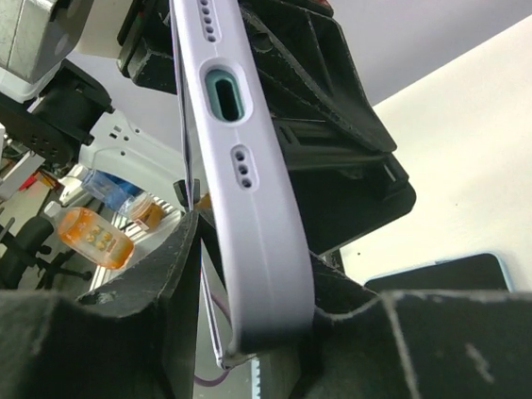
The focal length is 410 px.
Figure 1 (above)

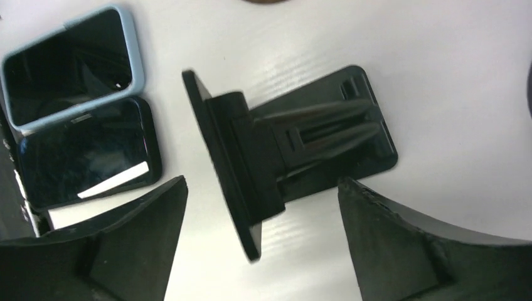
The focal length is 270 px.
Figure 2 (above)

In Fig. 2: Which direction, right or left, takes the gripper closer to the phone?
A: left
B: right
A
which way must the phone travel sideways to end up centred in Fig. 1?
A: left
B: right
A
